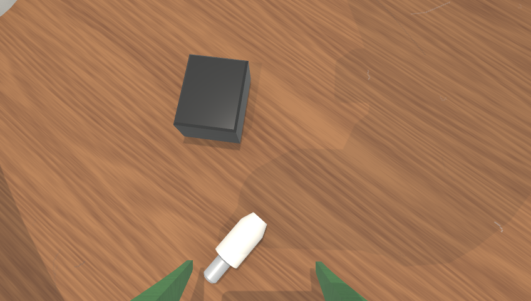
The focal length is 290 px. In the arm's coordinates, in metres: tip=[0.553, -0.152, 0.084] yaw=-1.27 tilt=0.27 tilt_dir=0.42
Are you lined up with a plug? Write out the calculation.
Plug: at (236, 246)
Where the gripper would land: (257, 259)
Gap right in the picture: about -0.010 m
Gap up in the picture: about 0.008 m
Picture right, in the arm's axes = (cos(yaw), sin(yaw)) = (cos(-1.27), sin(-1.27)) = (0.296, -0.955)
Picture up, in the arm's axes = (-sin(yaw), cos(yaw)) = (0.955, 0.296)
Move = gap right * picture right + gap up * picture up = -0.010 * (0.296, -0.955) + 0.008 * (0.955, 0.296) = (0.005, 0.012) m
Goal = tip + move = (0.553, -0.152) + (0.005, 0.012) = (0.558, -0.140) m
Length of the move = sqrt(0.005^2 + 0.012^2) = 0.013 m
Lined up (within 0.02 m)? 0.013 < 0.02, so yes
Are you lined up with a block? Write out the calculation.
Block: at (213, 98)
Where the gripper would land: (257, 259)
Gap right in the picture: about -0.024 m
Gap up in the picture: about 0.087 m
Picture right, in the arm's axes = (cos(yaw), sin(yaw)) = (cos(-1.27), sin(-1.27)) = (0.296, -0.955)
Picture up, in the arm's axes = (-sin(yaw), cos(yaw)) = (0.955, 0.296)
Move = gap right * picture right + gap up * picture up = -0.024 * (0.296, -0.955) + 0.087 * (0.955, 0.296) = (0.076, 0.049) m
Goal = tip + move = (0.553, -0.152) + (0.076, 0.049) = (0.629, -0.103) m
Length of the move = sqrt(0.076^2 + 0.049^2) = 0.090 m
Lined up (within 0.02 m)? 0.090 >= 0.02, so no
